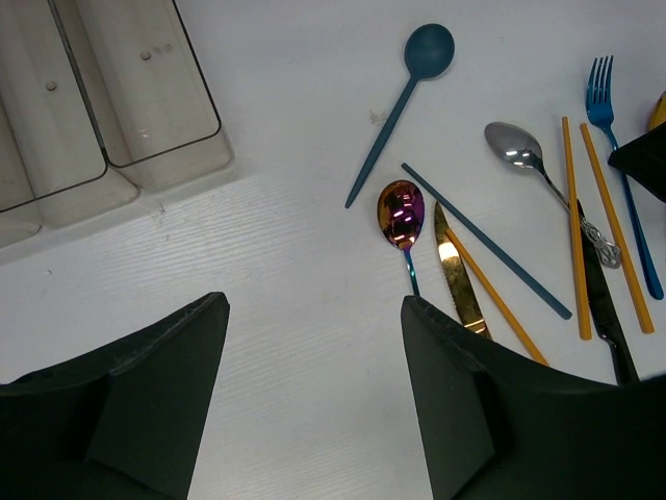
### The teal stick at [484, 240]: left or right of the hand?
Right

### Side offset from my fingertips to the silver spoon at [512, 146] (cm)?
Right by 15.8 centimetres

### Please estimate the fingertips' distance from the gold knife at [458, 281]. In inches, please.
8.3 inches

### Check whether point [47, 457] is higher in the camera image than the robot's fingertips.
No

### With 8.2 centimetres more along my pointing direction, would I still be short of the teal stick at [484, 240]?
Yes

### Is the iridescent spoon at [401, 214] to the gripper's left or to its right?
Right

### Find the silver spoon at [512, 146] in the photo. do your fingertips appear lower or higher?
Lower

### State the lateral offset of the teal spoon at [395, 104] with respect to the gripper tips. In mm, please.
Right by 61 millimetres

